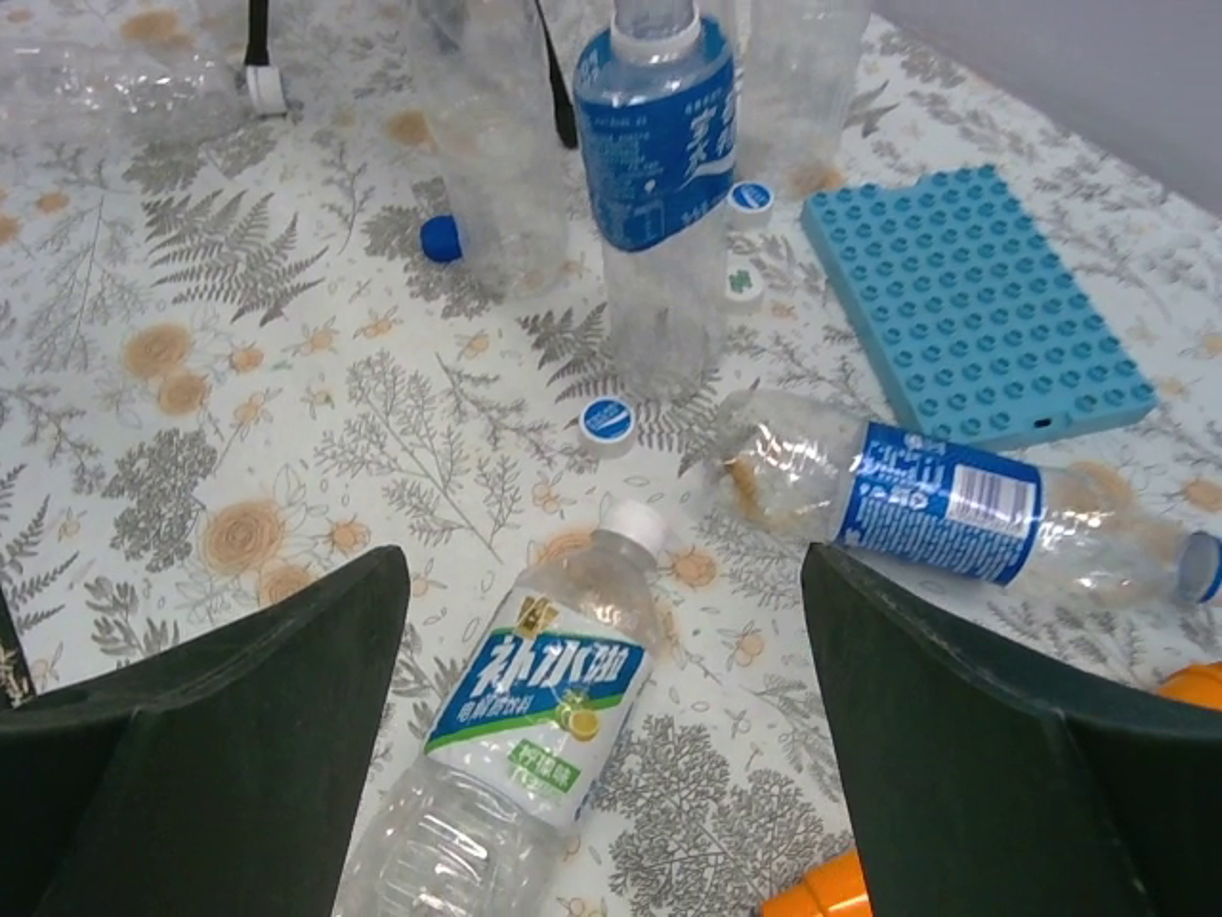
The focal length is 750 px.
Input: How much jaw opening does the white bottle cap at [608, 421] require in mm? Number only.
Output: 29
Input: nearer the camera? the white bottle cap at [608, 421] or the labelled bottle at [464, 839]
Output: labelled bottle
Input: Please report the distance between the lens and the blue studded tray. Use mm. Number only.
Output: 402
